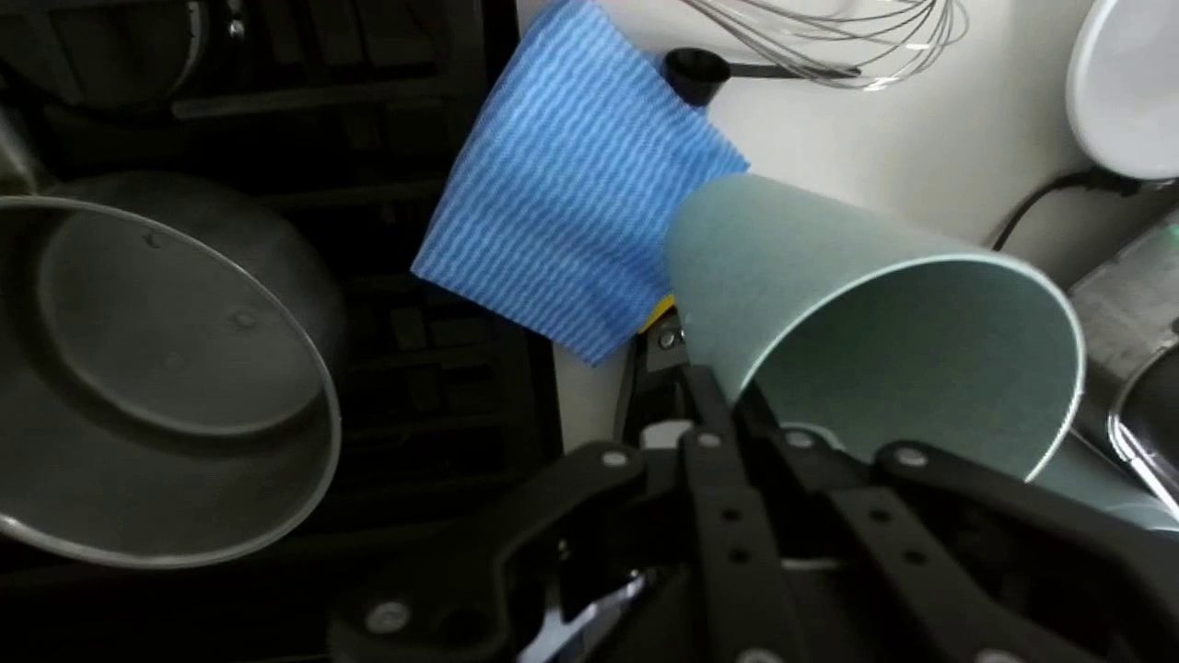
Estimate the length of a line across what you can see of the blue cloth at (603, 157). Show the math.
Actual span ≈ 15.8 cm
Endpoints: (510, 318), (655, 68)
Span in the image = sqrt((655 - 510)^2 + (318 - 68)^2) = 289 px
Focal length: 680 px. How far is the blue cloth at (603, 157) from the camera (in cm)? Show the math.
Depth = focal length * actual span / span in the image = 680 * 15.8 / 289 = 37.2 cm
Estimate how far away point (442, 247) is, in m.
0.356
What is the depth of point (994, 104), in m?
0.395
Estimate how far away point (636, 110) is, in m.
0.359
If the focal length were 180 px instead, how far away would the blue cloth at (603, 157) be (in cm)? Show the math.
Depth = focal length * actual span / span in the image = 180 * 15.8 / 289 = 9.8 cm
